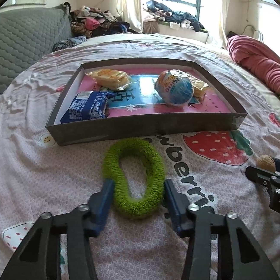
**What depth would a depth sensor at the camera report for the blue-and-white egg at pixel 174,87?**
6.7 inches

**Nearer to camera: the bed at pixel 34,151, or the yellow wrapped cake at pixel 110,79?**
the bed

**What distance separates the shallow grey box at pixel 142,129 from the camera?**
6.3 inches

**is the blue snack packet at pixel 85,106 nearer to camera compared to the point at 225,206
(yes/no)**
no

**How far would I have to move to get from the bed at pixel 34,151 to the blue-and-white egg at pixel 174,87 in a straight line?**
8.4 inches

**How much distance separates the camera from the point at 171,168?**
5.5 inches

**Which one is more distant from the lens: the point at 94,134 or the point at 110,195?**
the point at 94,134

